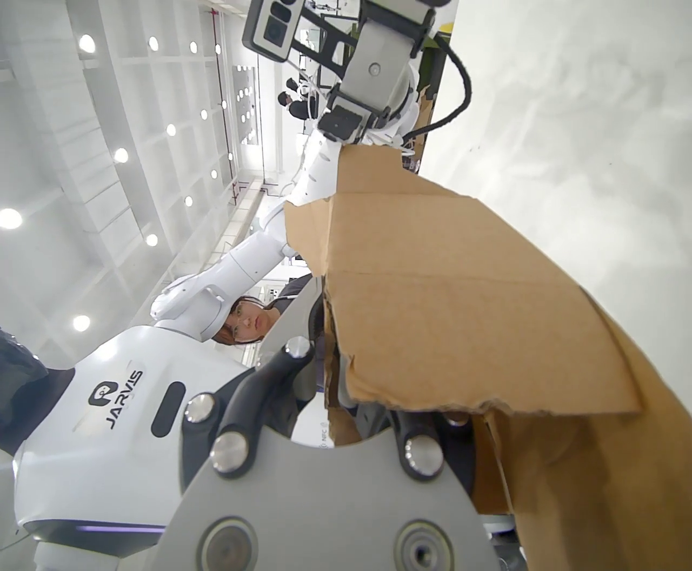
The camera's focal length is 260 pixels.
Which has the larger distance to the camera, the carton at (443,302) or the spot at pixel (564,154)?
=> spot at pixel (564,154)
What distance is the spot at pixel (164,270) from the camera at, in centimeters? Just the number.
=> 514
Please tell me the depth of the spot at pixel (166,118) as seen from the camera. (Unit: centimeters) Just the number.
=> 489
